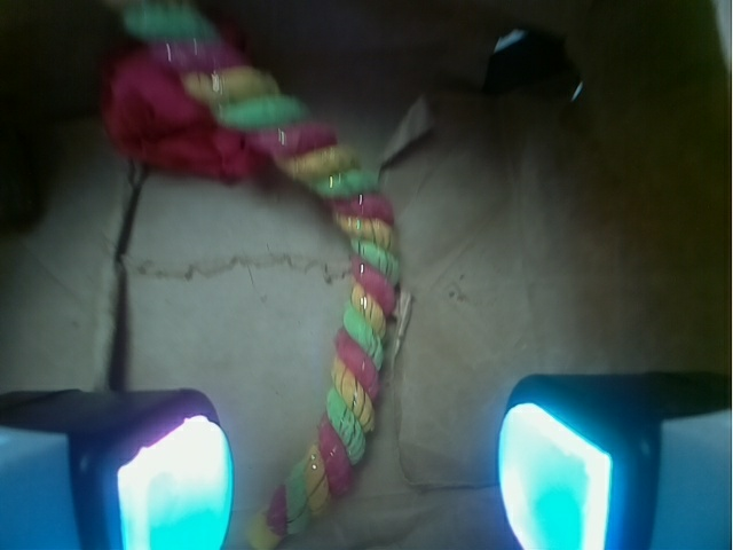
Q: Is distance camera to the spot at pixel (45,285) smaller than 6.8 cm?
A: no
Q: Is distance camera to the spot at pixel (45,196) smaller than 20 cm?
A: yes
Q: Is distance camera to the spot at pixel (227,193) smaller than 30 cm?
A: yes
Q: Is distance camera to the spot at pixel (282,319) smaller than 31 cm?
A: yes
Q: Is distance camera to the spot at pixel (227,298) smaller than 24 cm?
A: yes
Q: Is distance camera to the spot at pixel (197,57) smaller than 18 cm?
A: yes
